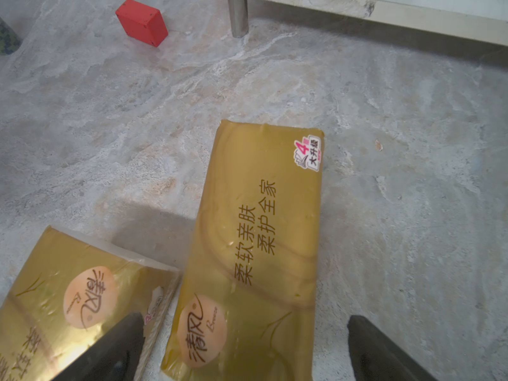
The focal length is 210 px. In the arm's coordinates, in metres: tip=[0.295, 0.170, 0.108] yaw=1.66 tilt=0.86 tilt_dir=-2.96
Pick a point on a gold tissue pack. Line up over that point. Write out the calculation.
Gold tissue pack: pixel (243, 322)
Where the gripper would land: (248, 319)
Error right in the image ~ -0.003 m
Error up in the image ~ -0.001 m
Image right, in the arm's axes = (cos(yaw), sin(yaw)) = (cos(1.66), sin(1.66)) = (-0.089, 0.996)
Image up, in the arm's axes = (-sin(yaw), cos(yaw)) = (-0.996, -0.089)
Move = error right * image right + error up * image up = -0.003 * (-0.089, 0.996) + (-0.001) * (-0.996, -0.089) = (0.001, -0.003) m
New position = tip + move = (0.295, 0.170) + (0.001, -0.003) = (0.296, 0.167) m
Length of the move = sqrt(0.001**2 + (-0.003)**2) = 0.003 m
Lined up before moving (within 0.02 m)? 0.003 < 0.02, so yes
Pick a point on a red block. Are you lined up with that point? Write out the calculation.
Red block: pixel (142, 21)
Where the gripper would land: (248, 319)
Error right in the image ~ -0.142 m
Error up in the image ~ 0.320 m
Image right, in the arm's axes = (cos(yaw), sin(yaw)) = (cos(1.66), sin(1.66)) = (-0.089, 0.996)
Image up, in the arm's axes = (-sin(yaw), cos(yaw)) = (-0.996, -0.089)
Move = error right * image right + error up * image up = -0.142 * (-0.089, 0.996) + 0.320 * (-0.996, -0.089) = (-0.306, -0.170) m
New position = tip + move = (0.295, 0.170) + (-0.306, -0.170) = (-0.011, 0.000) m
Length of the move = sqrt((-0.306)**2 + (-0.170)**2) = 0.350 m
Lined up (within 0.02 m)? 0.350 >= 0.02, so no
